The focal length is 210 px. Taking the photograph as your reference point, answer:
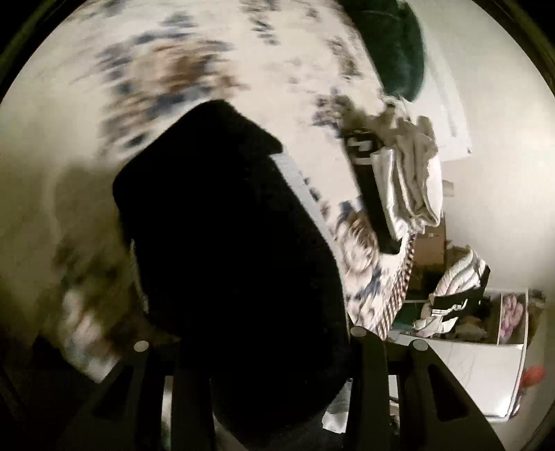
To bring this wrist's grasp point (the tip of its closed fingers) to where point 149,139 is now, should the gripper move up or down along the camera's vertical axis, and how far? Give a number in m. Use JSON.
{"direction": "up", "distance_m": 0.130}

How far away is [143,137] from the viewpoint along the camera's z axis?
163 mm

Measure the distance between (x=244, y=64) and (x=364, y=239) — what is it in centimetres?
41.0

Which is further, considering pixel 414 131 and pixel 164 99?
pixel 414 131

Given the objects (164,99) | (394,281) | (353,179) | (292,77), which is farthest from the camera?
(394,281)

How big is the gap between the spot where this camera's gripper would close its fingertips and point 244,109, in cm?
23.0

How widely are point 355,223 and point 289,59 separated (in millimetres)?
354

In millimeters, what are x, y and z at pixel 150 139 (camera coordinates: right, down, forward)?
(-127, -95, 167)

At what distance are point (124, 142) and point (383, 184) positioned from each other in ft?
1.46

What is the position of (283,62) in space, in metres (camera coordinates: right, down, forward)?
(0.009, -0.305, 0.283)

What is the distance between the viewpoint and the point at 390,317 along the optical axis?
0.60m

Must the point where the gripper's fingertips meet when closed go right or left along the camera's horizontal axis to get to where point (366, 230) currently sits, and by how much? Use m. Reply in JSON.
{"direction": "right", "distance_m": 0.202}

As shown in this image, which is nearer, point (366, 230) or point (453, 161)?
point (366, 230)

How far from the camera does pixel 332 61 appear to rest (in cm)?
39.5

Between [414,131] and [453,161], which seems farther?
[453,161]

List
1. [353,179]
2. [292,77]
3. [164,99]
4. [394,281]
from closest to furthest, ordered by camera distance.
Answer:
[164,99]
[292,77]
[353,179]
[394,281]

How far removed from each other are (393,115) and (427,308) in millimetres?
1735

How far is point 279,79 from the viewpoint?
27.8 centimetres

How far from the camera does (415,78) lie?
2.499 ft

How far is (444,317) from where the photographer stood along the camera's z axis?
4.342 ft

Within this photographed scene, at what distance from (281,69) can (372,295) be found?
0.53 meters

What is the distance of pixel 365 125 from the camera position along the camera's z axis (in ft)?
1.35

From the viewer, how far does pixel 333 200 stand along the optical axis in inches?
14.34

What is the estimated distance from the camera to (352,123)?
43.1 centimetres

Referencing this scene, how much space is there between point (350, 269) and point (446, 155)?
67.87 inches

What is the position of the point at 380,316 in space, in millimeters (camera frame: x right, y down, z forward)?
(302, 240, 540)

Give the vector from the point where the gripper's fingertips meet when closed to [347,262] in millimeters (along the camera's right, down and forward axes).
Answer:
(136, 19, 265)
